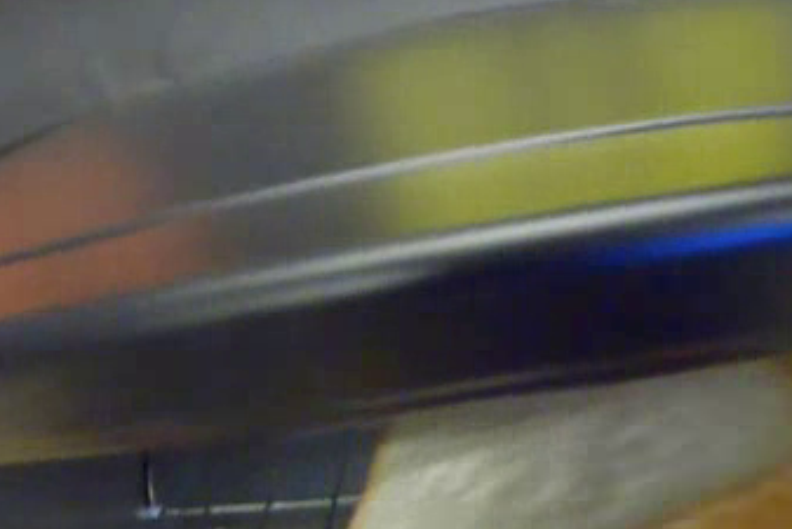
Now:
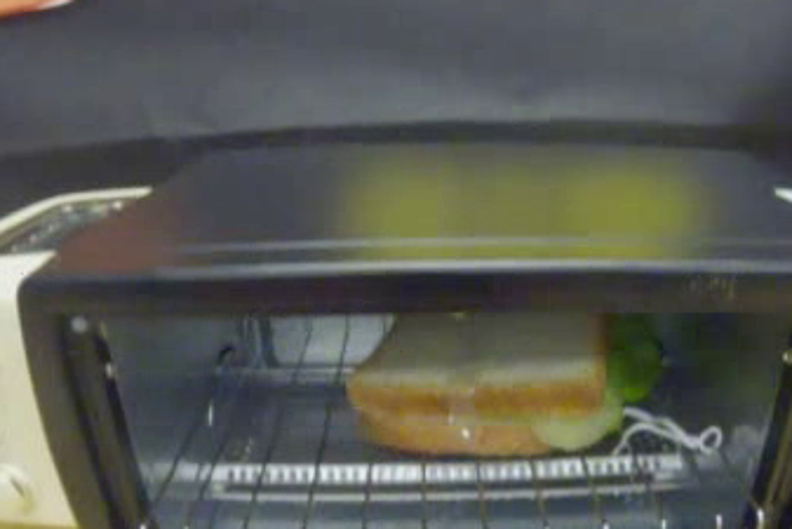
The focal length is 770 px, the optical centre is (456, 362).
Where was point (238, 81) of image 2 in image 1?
[200, 18]
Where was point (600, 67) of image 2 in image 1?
out of view
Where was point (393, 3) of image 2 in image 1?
out of view
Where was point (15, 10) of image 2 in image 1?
out of view
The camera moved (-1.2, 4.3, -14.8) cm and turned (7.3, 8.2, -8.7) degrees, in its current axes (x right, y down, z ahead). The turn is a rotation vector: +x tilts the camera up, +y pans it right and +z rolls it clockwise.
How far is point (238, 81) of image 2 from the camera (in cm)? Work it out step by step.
Match in image 1: (200, 18)
Lens distortion: too large to triangulate
Depth by eye ≈ 60.0 cm
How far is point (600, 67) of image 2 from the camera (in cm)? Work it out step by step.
Match in image 1: out of view, so can't triangulate
Depth by eye ≈ 62.2 cm
